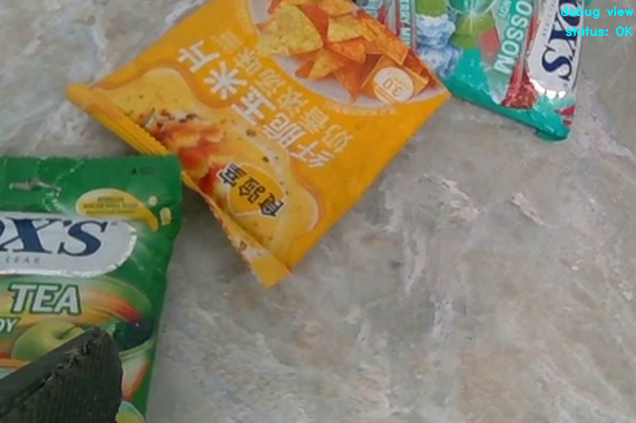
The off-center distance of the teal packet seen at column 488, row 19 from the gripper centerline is 4.7 cm right.
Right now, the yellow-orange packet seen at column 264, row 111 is 21.5 cm from the gripper tips.
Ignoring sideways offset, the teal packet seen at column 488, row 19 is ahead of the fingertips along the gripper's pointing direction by 26.8 cm.
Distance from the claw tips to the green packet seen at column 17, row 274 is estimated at 18.9 cm.
